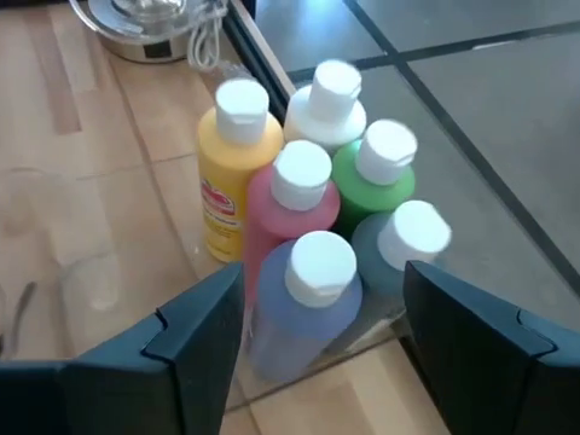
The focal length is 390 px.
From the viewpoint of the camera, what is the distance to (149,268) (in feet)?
1.05

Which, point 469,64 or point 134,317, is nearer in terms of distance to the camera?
point 134,317

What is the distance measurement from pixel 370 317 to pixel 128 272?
203 mm

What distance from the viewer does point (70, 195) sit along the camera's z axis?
34.1 centimetres

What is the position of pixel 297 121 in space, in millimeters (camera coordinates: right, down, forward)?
(5, -57, 231)

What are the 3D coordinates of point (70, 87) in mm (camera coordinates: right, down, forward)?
(-225, -133, 402)

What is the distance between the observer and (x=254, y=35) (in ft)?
1.50

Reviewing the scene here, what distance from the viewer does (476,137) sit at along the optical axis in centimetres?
169.4

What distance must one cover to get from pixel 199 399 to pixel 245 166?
156 mm

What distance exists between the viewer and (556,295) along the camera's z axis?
4.431 ft

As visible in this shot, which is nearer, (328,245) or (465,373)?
(465,373)

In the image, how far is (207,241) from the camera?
0.32 metres

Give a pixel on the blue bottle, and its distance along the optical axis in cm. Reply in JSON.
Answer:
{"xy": [317, 290], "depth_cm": 15.5}

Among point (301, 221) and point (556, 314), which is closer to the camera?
point (301, 221)

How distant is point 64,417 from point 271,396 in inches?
10.71

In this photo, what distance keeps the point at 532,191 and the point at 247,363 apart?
166.2 centimetres

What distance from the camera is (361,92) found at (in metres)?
1.73

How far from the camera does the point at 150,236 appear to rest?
334 mm
